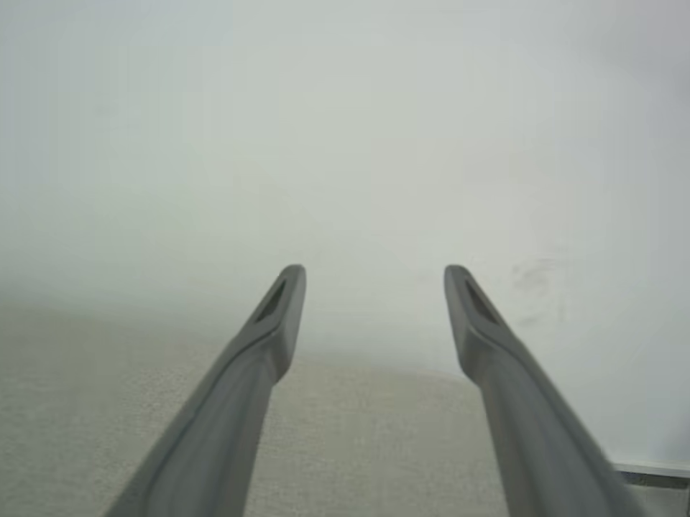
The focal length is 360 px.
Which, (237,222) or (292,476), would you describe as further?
(237,222)

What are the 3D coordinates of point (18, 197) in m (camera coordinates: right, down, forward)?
(-0.542, -0.101, 0.598)

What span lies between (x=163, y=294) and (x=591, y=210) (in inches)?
29.25

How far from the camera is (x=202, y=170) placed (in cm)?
55.9

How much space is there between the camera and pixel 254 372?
0.252ft

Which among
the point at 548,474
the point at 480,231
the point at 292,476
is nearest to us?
the point at 548,474

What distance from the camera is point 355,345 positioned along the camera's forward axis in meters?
0.656

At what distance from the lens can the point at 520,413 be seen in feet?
0.212

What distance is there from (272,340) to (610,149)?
24.89 inches

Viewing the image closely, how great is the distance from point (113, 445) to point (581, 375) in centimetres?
75.7

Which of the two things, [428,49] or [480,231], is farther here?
[480,231]

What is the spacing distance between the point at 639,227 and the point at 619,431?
470mm

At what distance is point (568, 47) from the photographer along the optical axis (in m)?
0.463

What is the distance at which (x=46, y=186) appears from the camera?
587 millimetres

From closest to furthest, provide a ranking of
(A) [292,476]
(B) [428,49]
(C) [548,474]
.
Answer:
(C) [548,474] < (A) [292,476] < (B) [428,49]

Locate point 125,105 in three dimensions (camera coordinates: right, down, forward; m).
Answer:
(-0.325, -0.228, 0.532)

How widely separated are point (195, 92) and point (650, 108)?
2.215ft

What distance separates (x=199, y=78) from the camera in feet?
1.680

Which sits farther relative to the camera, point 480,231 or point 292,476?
point 480,231

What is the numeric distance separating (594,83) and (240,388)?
2.050 feet

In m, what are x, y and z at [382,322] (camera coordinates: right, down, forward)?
(0.067, 0.116, 0.638)

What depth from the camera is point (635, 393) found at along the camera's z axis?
676 millimetres

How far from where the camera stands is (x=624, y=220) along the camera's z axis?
549 mm
